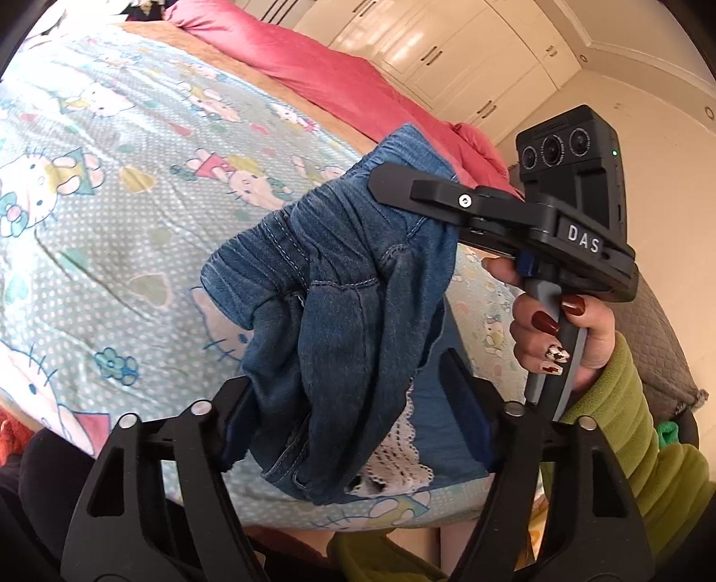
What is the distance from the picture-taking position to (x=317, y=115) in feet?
1.769

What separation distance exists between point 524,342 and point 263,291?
15.5cm

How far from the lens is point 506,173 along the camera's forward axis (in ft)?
3.582

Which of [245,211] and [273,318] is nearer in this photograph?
[273,318]

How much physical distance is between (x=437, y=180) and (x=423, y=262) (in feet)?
0.116

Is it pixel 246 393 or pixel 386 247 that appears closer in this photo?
pixel 246 393

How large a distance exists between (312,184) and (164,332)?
0.882 ft

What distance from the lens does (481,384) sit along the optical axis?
88mm

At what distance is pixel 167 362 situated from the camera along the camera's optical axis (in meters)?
0.123

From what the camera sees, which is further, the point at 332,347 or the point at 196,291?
the point at 196,291

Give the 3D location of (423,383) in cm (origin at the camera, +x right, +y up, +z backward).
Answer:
(6.0, -9.0, -23.6)

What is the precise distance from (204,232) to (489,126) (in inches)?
122.20

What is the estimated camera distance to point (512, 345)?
474 millimetres

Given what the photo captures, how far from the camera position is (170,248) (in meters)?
0.163

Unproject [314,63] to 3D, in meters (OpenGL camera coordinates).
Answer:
(-0.118, 0.602, -0.565)

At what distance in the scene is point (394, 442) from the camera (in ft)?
0.577

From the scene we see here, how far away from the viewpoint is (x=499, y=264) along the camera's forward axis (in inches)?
6.24

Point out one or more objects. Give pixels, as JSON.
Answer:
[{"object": "bed", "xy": [112, 188]}]
